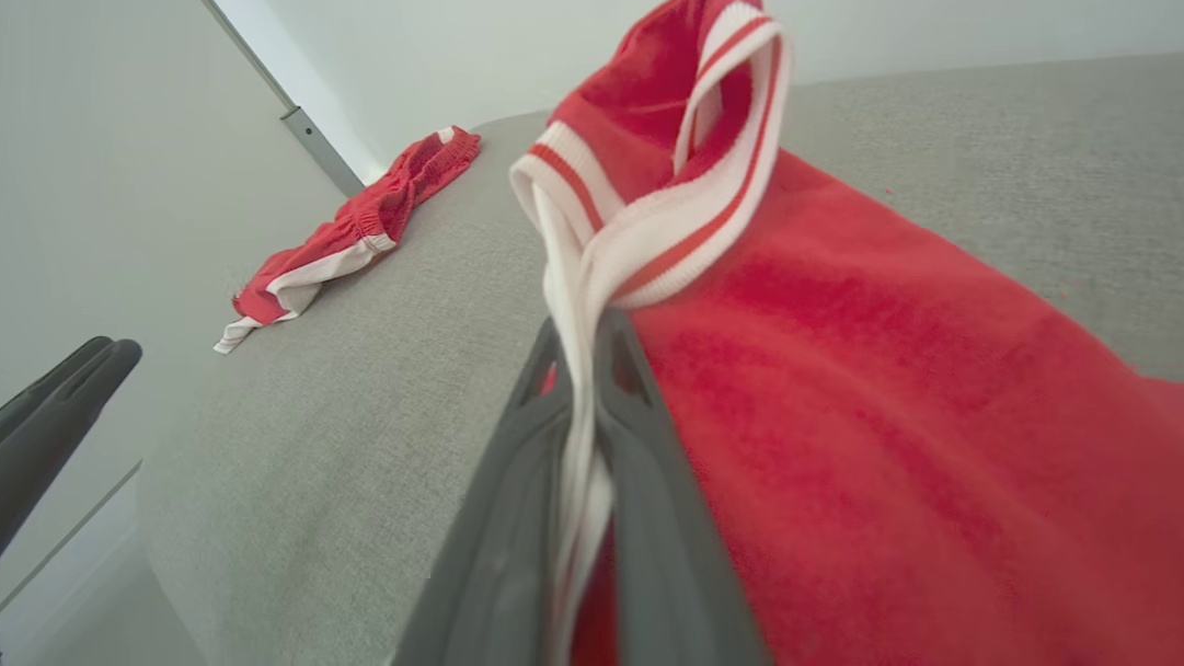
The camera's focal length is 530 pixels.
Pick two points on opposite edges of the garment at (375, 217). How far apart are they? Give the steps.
Physical size ≈ 30.6 cm
Edge pixels: (217, 344), (479, 135)
Size in pixels = √((479 - 217)² + (344 - 135)²) = 335 px
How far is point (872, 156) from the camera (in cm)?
27.5
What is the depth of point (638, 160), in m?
0.12
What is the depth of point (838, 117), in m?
0.32
